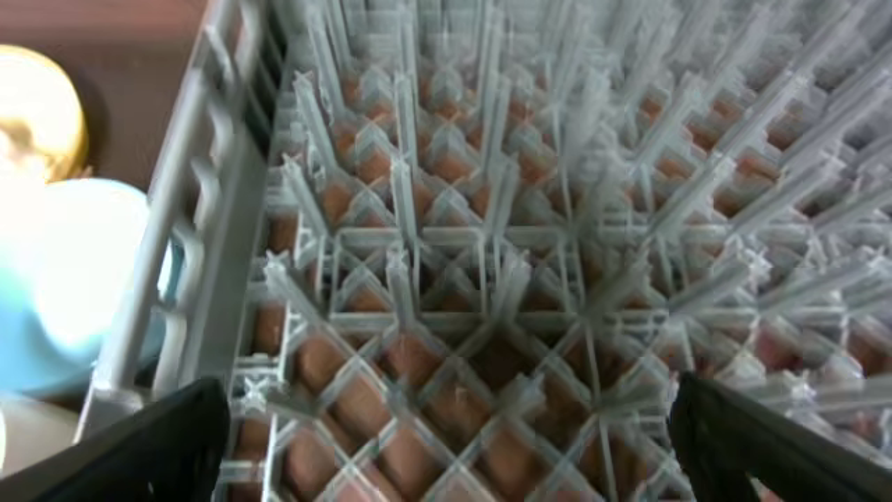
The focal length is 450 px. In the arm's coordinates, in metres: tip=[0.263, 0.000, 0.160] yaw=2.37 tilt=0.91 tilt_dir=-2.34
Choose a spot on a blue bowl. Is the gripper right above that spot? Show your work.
Blue bowl: pixel (70, 279)
Spot straight below the gripper: (442, 458)
Gap right in the image: about -0.234 m
Gap up in the image: about 0.099 m
Image right, in the arm's axes = (cos(yaw), sin(yaw)) = (cos(2.37), sin(2.37)) = (-0.717, 0.697)
Image up, in the arm's axes = (-sin(yaw), cos(yaw)) = (-0.697, -0.717)
Move = gap right * image right + gap up * image up = -0.234 * (-0.717, 0.697) + 0.099 * (-0.697, -0.717) = (0.099, -0.234) m
Goal = tip + move = (0.263, 0.000) + (0.099, -0.234) = (0.362, -0.234) m
Distance to move = sqrt(0.099^2 + (-0.234)^2) = 0.254 m
Lined up (within 0.02 m)? 0.254 >= 0.02, so no
